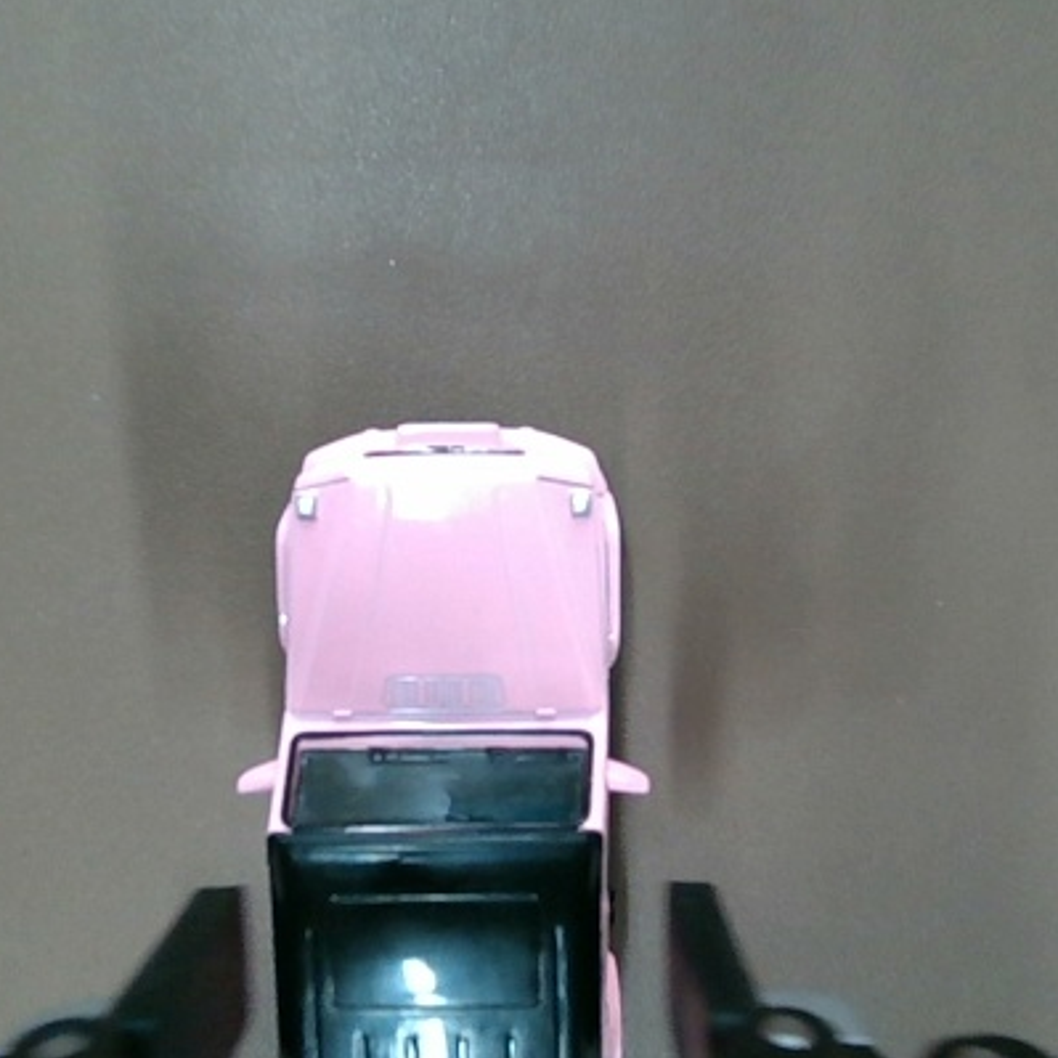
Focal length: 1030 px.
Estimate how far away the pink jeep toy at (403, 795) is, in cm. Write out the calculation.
Actual size ≈ 4.4 cm
Edges: (271, 795), (608, 795)
Size in pixels = 608 - 271 = 337 px
Depth = focal length × actual size / size in pixels = 1030 × 4.4 / 337 = 13.4 cm
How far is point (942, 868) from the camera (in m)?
0.18
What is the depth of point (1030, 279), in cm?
16.7
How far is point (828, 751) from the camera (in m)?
0.18
